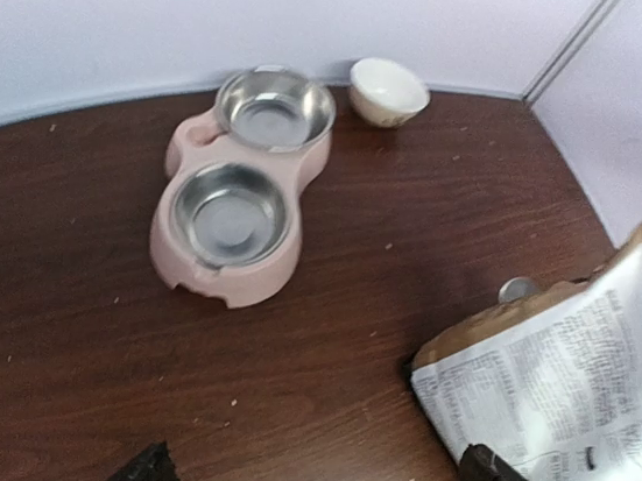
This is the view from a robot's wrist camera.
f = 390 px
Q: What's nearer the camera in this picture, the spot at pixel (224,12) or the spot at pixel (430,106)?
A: The spot at pixel (224,12)
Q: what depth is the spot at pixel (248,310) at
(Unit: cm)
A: 38.0 cm
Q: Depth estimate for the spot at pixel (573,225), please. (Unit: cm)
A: 60.4 cm
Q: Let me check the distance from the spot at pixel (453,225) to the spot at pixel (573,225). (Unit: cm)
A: 28.9 cm
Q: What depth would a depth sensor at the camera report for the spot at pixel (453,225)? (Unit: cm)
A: 51.0 cm
